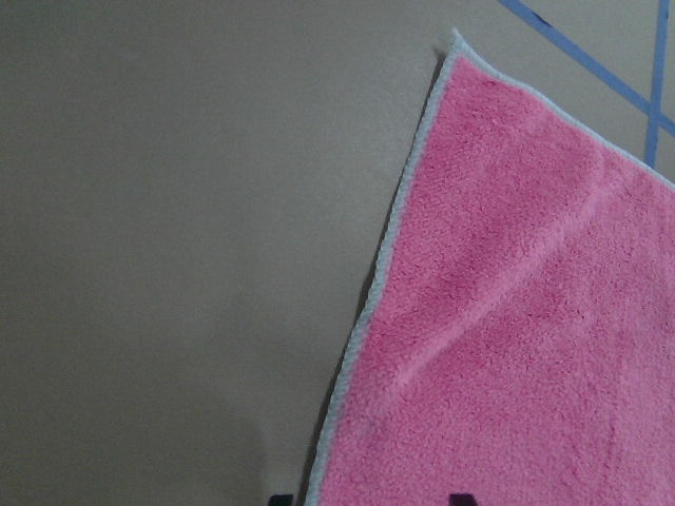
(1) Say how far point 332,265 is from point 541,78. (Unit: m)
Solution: 0.164 metres.
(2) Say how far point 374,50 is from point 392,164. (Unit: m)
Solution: 0.053 metres.
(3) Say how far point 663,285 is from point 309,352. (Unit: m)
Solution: 0.209 metres.
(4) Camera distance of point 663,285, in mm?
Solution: 268 millimetres.
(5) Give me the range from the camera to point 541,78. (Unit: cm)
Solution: 26.1 centimetres.
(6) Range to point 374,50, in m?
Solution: 0.218 metres.
